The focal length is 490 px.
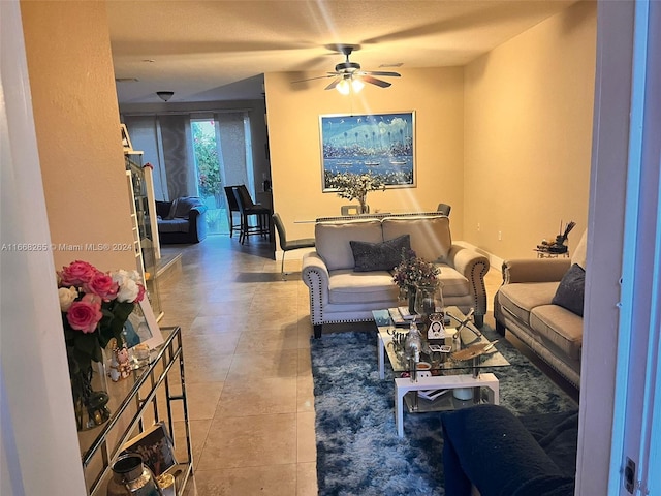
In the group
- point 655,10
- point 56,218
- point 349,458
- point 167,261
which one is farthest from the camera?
point 167,261

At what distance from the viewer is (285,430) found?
8.51 ft

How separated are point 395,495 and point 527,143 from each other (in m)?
4.16

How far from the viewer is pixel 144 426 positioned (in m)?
2.51

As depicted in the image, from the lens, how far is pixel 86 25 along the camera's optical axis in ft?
6.46

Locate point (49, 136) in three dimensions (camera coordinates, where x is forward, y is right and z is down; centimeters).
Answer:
(180, -103, -41)

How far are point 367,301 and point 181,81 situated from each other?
4802mm

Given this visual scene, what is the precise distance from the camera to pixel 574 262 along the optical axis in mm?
3357

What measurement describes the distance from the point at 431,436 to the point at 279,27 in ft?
11.9

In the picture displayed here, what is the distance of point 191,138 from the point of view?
32.1 ft

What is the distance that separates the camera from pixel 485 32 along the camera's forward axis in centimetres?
500

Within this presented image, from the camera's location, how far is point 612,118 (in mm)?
652

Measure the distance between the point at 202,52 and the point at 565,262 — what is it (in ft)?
13.4

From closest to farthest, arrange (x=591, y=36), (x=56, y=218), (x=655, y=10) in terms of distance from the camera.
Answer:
(x=655, y=10), (x=56, y=218), (x=591, y=36)

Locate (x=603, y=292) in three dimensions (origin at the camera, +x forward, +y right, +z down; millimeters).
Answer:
(692, 385, 63)

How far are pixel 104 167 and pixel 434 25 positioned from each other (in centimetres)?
361

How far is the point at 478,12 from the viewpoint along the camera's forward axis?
4258 millimetres

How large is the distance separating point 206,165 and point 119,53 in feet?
16.1

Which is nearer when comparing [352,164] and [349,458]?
[349,458]

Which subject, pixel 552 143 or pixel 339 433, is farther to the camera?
pixel 552 143

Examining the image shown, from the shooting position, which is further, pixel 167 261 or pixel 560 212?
pixel 167 261

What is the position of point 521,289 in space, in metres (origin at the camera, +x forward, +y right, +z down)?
(3.46, 1.34, 0.29)

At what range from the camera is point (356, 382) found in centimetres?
307
